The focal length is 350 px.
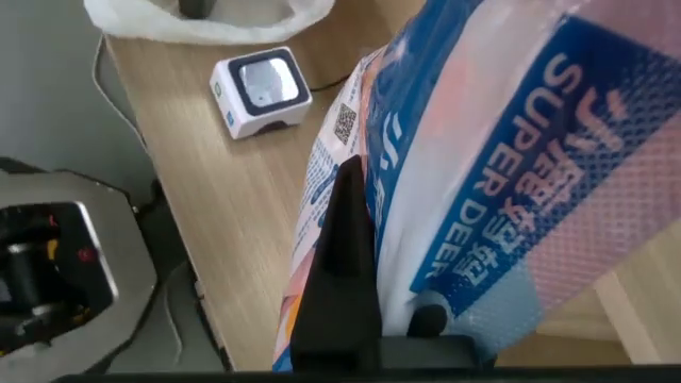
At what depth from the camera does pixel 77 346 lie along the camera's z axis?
77.7 centimetres

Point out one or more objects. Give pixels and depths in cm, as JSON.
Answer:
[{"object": "scanner", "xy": [261, 90], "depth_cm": 45.6}, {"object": "package", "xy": [500, 182], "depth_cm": 5.2}]

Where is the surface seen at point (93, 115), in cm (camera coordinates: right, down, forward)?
(-74.1, -22.3, 105.3)

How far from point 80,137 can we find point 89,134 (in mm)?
26

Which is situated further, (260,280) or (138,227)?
(138,227)

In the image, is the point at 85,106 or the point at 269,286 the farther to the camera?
the point at 85,106

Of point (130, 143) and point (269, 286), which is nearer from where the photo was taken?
point (269, 286)

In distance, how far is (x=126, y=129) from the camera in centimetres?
107.8

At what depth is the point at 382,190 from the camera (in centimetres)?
7.5

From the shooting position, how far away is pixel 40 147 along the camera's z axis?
0.974 meters

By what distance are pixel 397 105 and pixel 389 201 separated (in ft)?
0.064

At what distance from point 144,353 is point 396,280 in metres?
1.151

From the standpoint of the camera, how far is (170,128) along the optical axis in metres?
0.461

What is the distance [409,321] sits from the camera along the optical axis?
69 mm

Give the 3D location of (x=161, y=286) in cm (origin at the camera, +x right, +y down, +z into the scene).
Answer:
(-51.0, 28.3, 100.4)

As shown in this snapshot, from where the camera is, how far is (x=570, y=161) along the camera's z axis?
0.158ft

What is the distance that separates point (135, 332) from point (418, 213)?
98.5 centimetres

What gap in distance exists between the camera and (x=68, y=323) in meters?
0.798
